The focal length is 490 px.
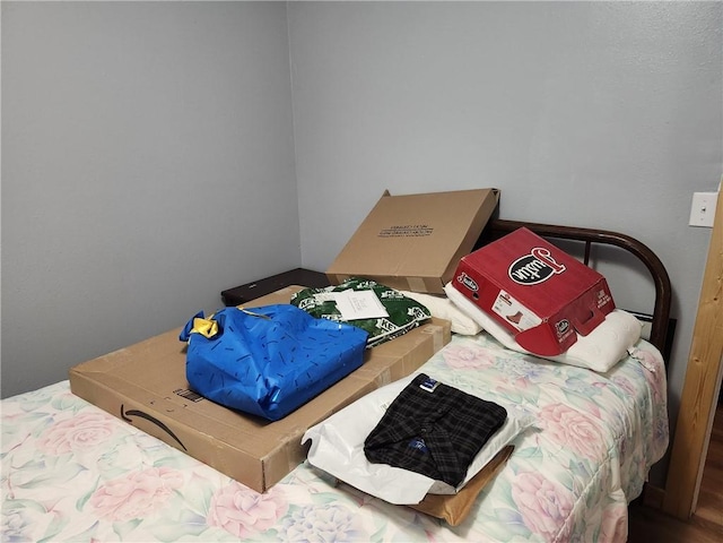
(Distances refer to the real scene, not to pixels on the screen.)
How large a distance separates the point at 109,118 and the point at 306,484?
1.49 metres

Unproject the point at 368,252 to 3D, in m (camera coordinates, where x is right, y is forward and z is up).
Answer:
(0.03, 1.89, 0.07)

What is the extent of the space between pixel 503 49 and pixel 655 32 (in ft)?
1.57

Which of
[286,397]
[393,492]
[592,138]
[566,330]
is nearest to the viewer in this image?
[393,492]

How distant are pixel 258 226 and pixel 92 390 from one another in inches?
48.7

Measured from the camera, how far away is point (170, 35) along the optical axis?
189 cm

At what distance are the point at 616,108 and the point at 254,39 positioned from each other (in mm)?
1540

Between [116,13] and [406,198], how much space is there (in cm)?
125

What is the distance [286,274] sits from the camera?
2525mm

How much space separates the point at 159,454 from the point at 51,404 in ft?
1.43

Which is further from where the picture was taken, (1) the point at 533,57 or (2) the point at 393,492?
(1) the point at 533,57

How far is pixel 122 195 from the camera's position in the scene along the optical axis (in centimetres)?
183

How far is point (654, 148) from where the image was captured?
152cm

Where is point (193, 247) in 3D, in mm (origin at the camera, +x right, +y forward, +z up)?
(-725, 2102, 105)

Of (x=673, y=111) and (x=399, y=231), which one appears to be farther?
(x=399, y=231)

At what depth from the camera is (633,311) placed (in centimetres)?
166

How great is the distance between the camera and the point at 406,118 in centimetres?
205

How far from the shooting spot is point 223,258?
7.32 ft

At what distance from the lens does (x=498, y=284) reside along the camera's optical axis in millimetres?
1441

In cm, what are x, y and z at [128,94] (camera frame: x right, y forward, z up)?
(-86, 180, 65)

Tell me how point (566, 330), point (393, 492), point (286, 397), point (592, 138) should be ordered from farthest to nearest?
point (592, 138), point (566, 330), point (286, 397), point (393, 492)

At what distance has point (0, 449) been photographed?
1.09 meters

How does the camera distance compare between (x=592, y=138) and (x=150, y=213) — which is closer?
(x=592, y=138)
